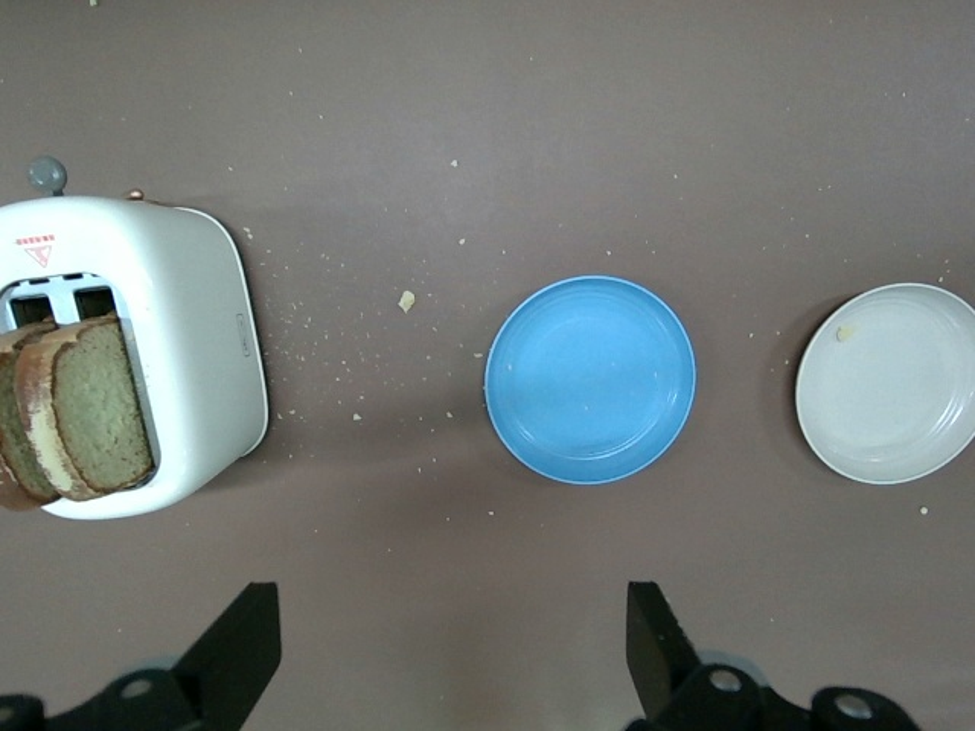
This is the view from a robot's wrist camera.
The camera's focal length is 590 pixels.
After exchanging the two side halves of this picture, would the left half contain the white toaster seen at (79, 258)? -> no
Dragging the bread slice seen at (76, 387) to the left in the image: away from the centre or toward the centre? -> away from the centre
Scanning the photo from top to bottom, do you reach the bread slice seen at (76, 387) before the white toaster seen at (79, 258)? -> no
